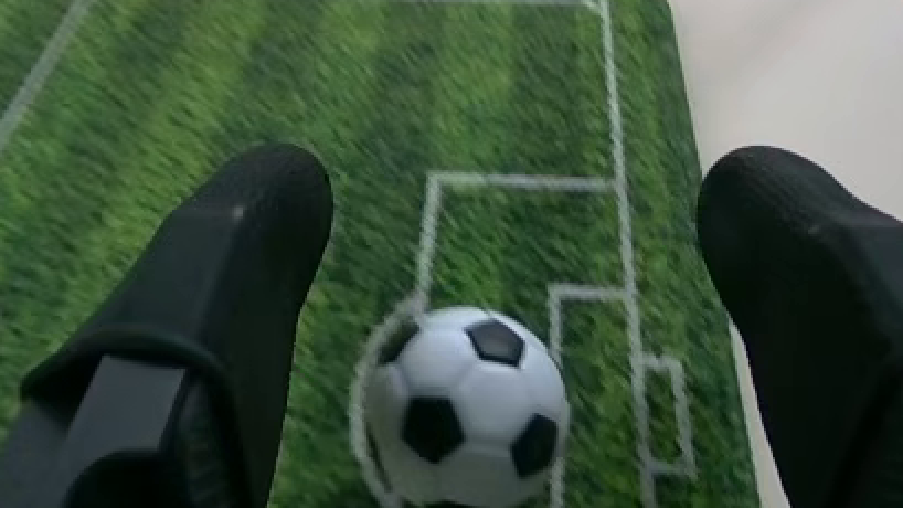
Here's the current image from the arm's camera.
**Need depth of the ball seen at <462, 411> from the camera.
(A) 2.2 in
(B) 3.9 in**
B

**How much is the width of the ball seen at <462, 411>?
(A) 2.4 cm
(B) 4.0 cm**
A

